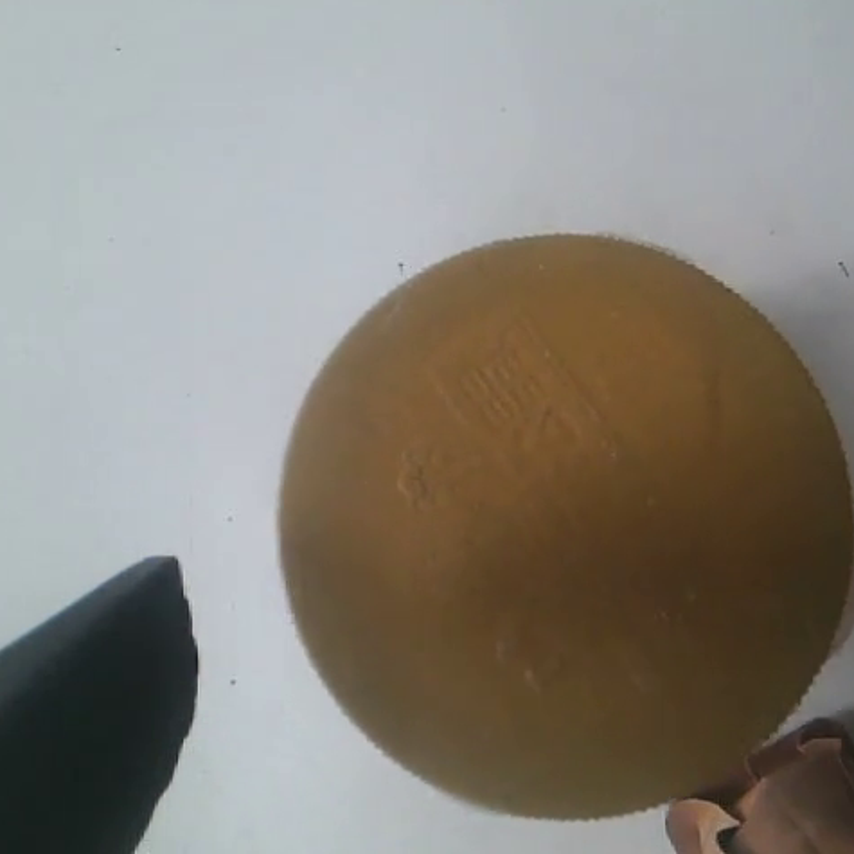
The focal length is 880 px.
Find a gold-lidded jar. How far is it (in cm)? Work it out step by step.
Location: (561, 520)
Opposite edges: (382, 301), (747, 750)
Size in pixels = √((747 − 382)² + (750 − 301)²) = 579 px
True size ≈ 9.1 cm
Depth = focal length × true size ÷ size in pixels = 880 × 9.1 ÷ 579 = 13.8 cm
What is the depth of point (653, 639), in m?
0.14
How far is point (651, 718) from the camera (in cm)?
13.6
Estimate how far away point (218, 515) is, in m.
0.31
